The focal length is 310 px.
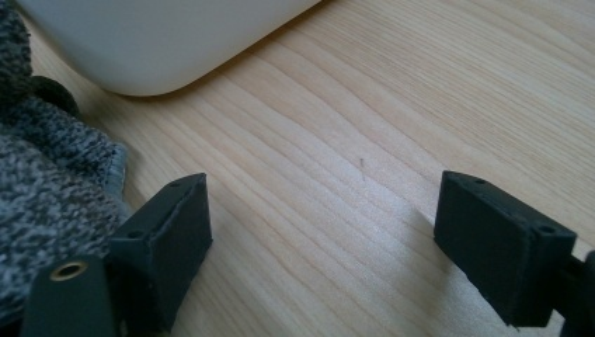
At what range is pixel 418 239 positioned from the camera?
109mm

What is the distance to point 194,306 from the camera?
10.1 cm

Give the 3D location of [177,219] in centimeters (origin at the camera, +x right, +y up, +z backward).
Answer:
(-2.8, -1.2, -7.1)

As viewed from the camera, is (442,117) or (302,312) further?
(442,117)

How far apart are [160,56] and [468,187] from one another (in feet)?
0.381

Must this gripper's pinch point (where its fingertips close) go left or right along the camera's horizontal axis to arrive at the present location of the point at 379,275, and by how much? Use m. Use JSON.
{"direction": "right", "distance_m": 0.019}

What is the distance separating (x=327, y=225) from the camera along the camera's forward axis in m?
0.112

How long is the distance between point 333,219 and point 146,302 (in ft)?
0.223

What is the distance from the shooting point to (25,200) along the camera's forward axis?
0.248 feet

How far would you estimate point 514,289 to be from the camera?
0.063 meters

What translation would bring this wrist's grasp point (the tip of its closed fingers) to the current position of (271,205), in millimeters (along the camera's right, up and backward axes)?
(-18, -8, -4)

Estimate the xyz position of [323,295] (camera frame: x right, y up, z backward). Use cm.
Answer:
(0.9, -4.2, -10.2)

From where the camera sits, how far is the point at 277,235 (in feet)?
0.364

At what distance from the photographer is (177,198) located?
7.6cm

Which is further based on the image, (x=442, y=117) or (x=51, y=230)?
(x=442, y=117)

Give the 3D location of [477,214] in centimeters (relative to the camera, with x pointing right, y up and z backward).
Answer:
(4.4, -1.1, -7.3)

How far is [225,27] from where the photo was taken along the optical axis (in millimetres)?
126

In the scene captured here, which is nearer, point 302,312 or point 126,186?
point 302,312

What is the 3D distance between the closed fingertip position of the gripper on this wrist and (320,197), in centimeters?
0.7

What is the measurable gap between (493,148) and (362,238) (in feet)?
0.223

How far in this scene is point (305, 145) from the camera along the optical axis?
12.8 cm

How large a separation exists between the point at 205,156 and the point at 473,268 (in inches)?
3.97

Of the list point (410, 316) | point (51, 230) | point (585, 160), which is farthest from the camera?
point (585, 160)

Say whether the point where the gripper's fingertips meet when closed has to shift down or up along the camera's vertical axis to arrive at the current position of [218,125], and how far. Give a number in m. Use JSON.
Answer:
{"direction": "up", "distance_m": 0.025}

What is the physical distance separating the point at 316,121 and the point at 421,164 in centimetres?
4.7

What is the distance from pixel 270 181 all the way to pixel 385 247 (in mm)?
49

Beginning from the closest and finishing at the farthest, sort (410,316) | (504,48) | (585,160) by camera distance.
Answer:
(410,316) < (585,160) < (504,48)
